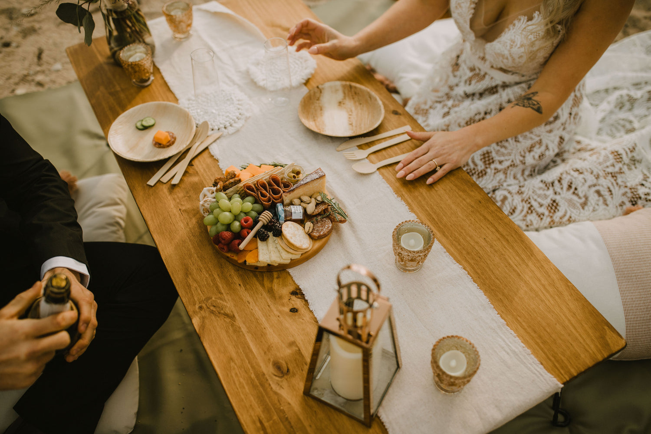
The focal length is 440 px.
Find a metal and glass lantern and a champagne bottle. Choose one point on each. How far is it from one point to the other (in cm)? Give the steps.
Metal and glass lantern: at (354, 349), depth ~ 60.3 cm
Champagne bottle: at (57, 304), depth ~ 65.4 cm
Offset in the image plane ~ 43.8 cm
Depth offset = 65.4 - 60.3 = 5.1 cm
Total distance = sqrt(offset in the image plane**2 + depth offset**2) = sqrt(43.8**2 + 5.1**2) = 44.1 cm
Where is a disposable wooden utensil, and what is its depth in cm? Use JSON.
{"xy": [371, 138], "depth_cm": 98.2}
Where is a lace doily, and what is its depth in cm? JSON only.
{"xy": [220, 109], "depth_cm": 105.4}
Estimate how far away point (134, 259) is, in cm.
103.9
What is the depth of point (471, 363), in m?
0.662
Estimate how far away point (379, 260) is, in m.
0.815
